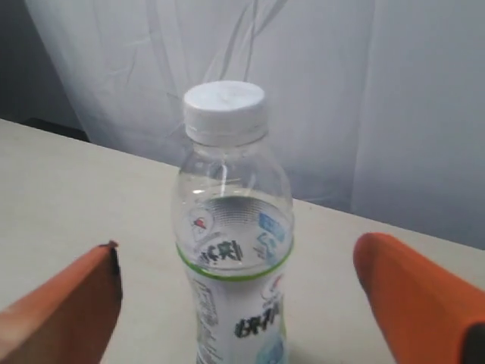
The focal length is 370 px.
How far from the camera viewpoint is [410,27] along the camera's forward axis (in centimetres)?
37.8

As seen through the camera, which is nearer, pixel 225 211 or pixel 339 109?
pixel 225 211

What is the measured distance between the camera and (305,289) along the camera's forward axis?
38.1cm

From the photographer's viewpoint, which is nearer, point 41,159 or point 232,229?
point 232,229

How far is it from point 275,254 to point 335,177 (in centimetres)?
33.2

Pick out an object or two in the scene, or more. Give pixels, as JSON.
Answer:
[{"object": "water bottle", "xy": [231, 228]}]

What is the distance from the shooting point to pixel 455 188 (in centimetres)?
43.4

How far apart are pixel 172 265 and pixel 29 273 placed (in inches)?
5.72

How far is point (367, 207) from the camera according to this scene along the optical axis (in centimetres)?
49.8

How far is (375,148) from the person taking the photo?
0.454 meters

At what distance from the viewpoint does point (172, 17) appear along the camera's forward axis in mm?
495

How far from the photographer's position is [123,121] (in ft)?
2.112

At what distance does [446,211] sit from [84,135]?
2.102ft

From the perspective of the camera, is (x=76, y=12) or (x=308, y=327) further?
(x=76, y=12)

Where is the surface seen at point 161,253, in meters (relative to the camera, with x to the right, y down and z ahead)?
(-0.090, 0.098, 0.420)

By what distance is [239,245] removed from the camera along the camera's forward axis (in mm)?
179

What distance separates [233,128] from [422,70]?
0.307 m

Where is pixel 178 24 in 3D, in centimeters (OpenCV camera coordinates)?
(-8.4, -18.7, 49.7)
